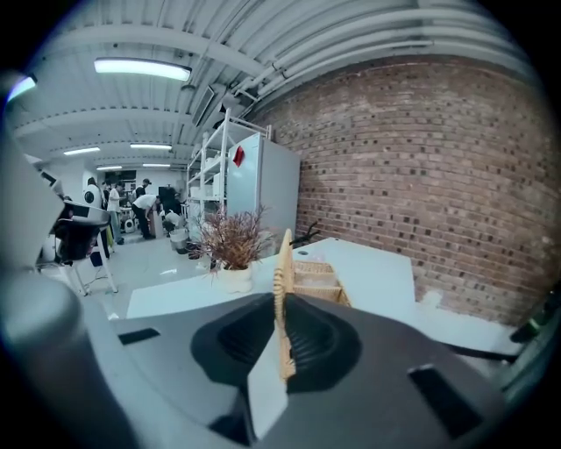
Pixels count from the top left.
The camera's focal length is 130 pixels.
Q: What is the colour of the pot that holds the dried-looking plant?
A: The pot is white.
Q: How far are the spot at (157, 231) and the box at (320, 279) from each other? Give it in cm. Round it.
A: 426 cm
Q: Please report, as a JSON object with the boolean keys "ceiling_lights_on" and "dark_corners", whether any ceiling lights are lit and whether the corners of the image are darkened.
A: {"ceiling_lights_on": true, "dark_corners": true}
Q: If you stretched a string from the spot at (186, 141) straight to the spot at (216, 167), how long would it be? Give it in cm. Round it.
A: 346 cm
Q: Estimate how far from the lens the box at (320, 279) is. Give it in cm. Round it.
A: 33 cm
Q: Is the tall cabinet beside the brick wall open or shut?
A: The tall cabinet appears to be shut.
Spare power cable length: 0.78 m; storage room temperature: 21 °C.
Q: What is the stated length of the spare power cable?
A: 0.78 m
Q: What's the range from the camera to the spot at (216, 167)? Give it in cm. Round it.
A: 151 cm
